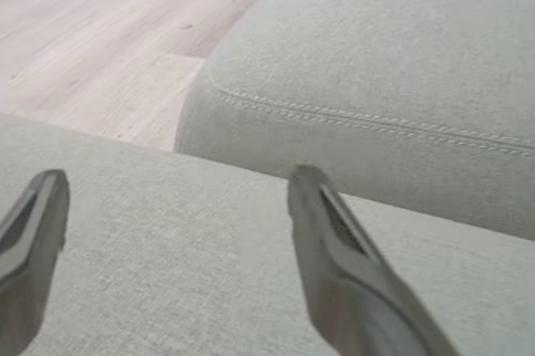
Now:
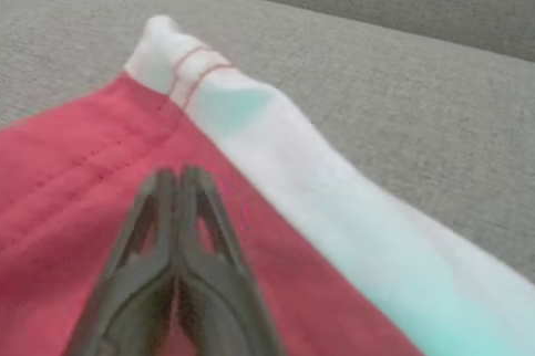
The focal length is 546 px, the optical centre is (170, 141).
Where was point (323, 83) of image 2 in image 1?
hidden
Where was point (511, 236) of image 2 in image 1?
out of view
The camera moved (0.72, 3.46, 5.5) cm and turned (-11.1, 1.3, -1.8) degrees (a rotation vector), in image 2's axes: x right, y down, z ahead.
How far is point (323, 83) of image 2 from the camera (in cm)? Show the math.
Same point in image 1: hidden, so can't triangulate
Depth by eye: about 19.5 cm
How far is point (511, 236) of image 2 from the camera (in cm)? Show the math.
Same point in image 1: out of view, so can't triangulate
Depth by eye: about 14.0 cm
